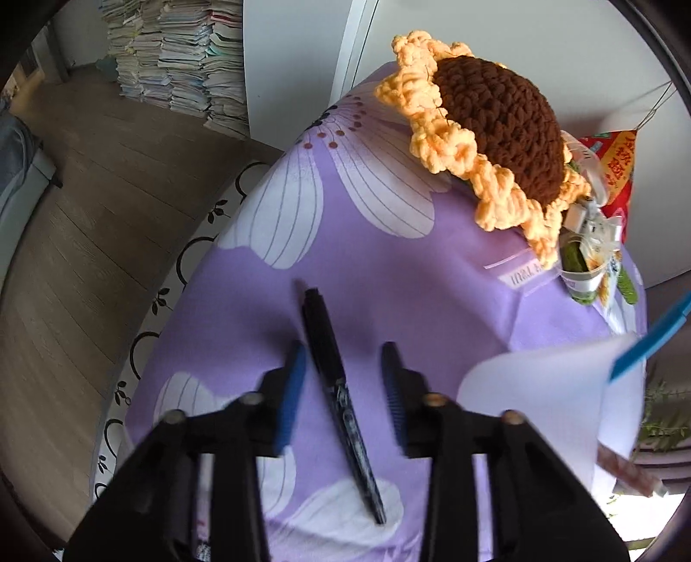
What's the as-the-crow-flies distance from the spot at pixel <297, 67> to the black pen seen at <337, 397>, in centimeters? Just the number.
57.7
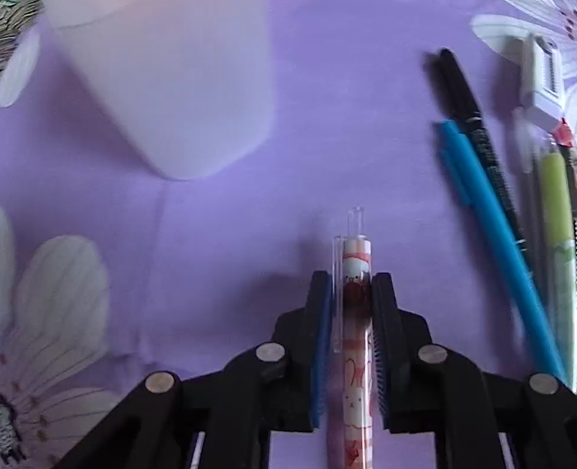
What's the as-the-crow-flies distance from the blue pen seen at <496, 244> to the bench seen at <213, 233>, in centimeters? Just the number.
11.7
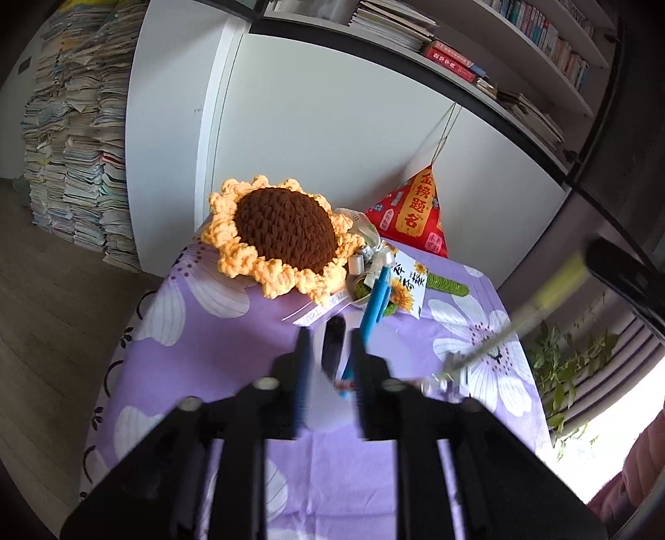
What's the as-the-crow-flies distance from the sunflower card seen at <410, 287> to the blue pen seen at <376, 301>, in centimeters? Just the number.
18.2
